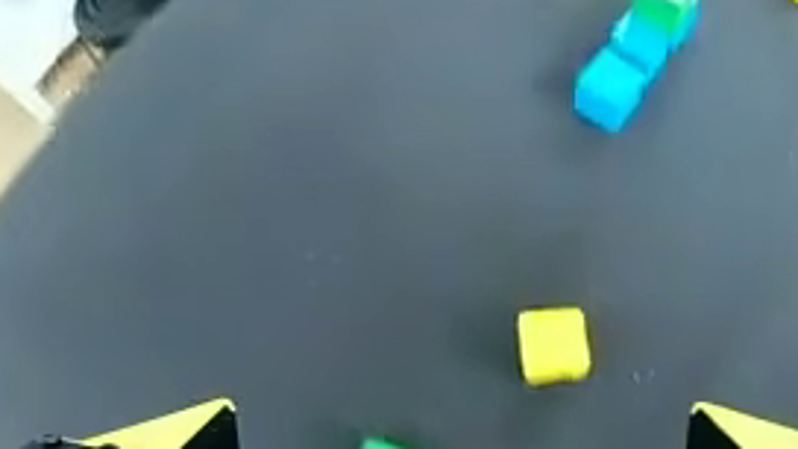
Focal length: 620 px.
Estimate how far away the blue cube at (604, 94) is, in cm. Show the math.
Real size ≈ 4.1 cm
Opposite edges: (586, 120), (627, 63)
Apparent size = √((627 - 586)² + (120 - 63)²) = 70 px
Distance = focal length · real size / apparent size = 620 · 4.1 / 70 = 36.3 cm
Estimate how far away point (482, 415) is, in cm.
29.9
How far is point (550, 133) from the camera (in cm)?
36.3
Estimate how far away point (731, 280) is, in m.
0.31
